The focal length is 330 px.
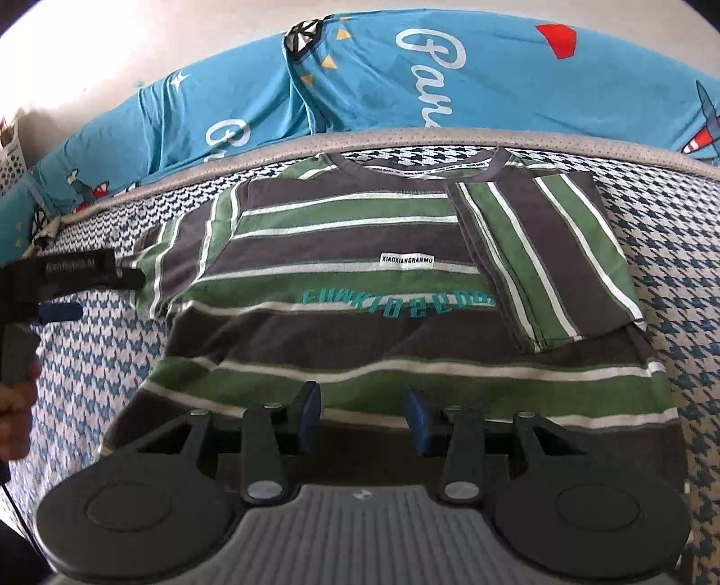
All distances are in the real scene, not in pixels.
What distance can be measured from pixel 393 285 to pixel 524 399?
11.1 cm

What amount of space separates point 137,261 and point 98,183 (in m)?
0.370

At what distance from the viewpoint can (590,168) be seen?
0.286 m

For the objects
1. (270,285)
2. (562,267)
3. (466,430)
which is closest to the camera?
(466,430)

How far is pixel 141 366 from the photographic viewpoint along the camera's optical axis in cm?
22.6

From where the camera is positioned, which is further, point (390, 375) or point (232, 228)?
point (232, 228)

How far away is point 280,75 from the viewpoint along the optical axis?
347 millimetres

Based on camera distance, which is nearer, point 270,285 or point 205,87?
point 270,285

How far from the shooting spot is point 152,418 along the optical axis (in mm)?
176

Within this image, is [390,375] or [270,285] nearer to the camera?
[390,375]

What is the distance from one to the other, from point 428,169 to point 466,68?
0.542 feet

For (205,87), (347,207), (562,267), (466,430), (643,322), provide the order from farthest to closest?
(205,87)
(347,207)
(562,267)
(643,322)
(466,430)

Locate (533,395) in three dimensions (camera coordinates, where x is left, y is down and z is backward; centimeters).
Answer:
(-9.1, 4.5, -15.9)

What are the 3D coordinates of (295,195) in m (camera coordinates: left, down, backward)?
(0.064, -0.110, -0.302)

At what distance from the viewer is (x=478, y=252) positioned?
226mm

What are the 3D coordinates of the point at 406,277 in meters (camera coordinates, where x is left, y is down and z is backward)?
(-0.030, -0.023, -0.223)

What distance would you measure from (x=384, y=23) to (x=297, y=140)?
0.193m

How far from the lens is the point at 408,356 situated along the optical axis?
186 millimetres

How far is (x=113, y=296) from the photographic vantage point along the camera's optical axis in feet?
0.964

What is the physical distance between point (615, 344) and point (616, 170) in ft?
0.852

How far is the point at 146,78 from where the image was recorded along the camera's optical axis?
413mm

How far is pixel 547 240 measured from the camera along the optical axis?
219mm

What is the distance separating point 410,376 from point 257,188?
0.253 m
